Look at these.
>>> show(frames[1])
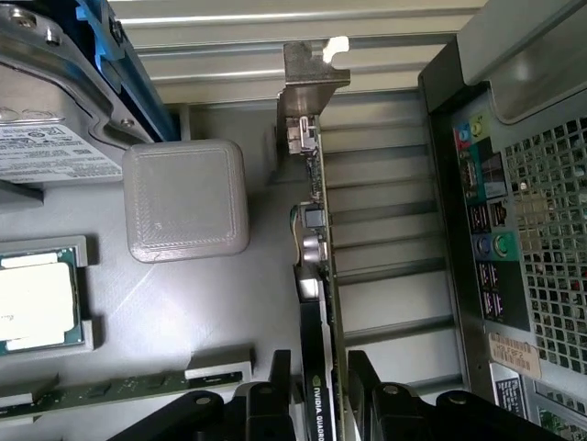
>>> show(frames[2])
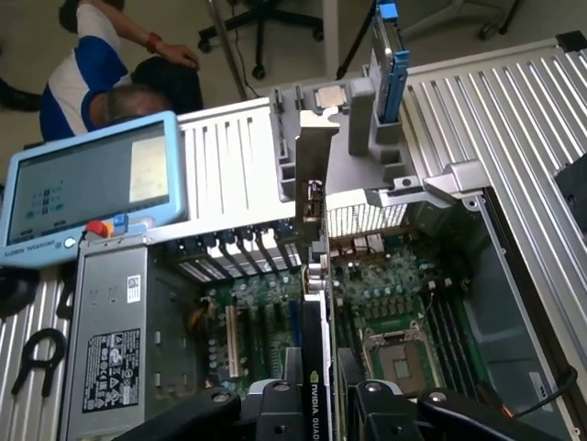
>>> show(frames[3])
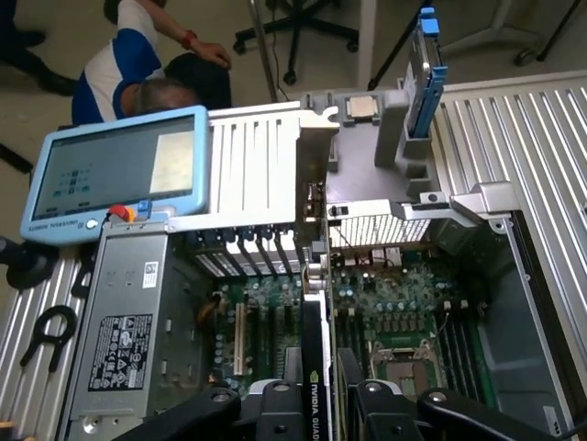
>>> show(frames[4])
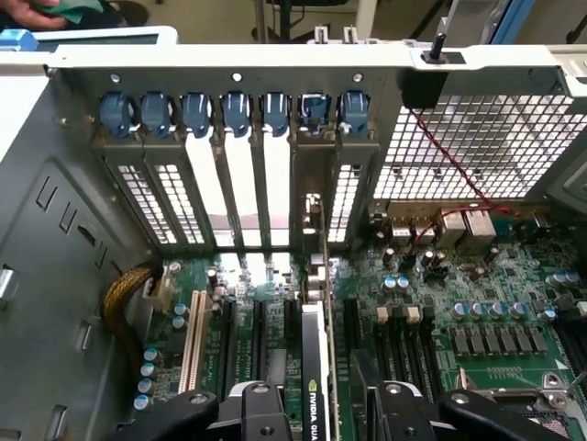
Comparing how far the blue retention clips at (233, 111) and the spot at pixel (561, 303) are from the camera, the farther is the spot at pixel (561, 303).
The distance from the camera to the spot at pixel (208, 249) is 27.2 centimeters.
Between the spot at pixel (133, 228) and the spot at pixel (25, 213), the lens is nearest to the spot at pixel (25, 213).
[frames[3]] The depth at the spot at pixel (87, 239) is 53.2 centimeters.
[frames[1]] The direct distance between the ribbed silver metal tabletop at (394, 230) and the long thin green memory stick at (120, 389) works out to 18.8 centimeters.
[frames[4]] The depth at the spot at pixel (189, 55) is 15.6 centimeters.
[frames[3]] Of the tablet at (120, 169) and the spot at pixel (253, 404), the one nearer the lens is the spot at pixel (253, 404).
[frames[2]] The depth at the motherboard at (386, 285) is 46.4 centimeters.
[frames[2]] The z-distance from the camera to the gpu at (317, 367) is 13.1 centimeters.
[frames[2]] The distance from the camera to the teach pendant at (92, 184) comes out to 57.2 centimeters.
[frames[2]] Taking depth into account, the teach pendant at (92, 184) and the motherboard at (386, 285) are 47.4 centimeters apart.
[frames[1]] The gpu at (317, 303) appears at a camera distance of 14.7 centimeters.
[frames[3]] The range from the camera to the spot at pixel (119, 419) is 29.8 centimeters.
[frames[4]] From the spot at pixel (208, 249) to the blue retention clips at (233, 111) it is 12.4 centimeters.
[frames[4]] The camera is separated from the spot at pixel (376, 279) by 26.4 centimeters.
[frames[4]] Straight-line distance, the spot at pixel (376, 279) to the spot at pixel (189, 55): 19.0 centimeters.
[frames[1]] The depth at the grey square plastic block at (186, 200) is 8.5 centimeters.
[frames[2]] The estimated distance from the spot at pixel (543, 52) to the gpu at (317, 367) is 72.2 centimeters.
